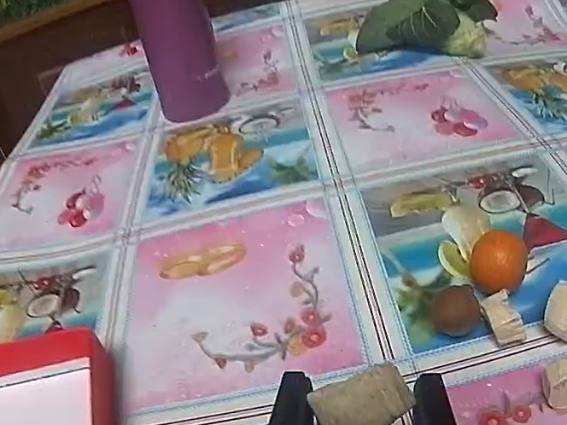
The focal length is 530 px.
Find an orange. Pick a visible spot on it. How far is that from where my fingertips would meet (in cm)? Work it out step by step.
Where the fingertips would meet: pixel (362, 389), depth ≈ 13.1 cm
Orange: pixel (498, 261), depth ≈ 24.3 cm
Forward = object depth - fingertip depth = 24.3 - 13.1 = 11.2 cm
Right of the fingertips ≈ 6.4 cm
Down from the fingertips ≈ -3.0 cm
Total distance = sqrt(forward^2 + right^2 + down^2) = sqrt(11.2^2 + 6.4^2 + (-3.0)^2) = 13.2 cm
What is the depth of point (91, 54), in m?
1.16
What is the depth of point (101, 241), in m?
0.33
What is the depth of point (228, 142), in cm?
39.9
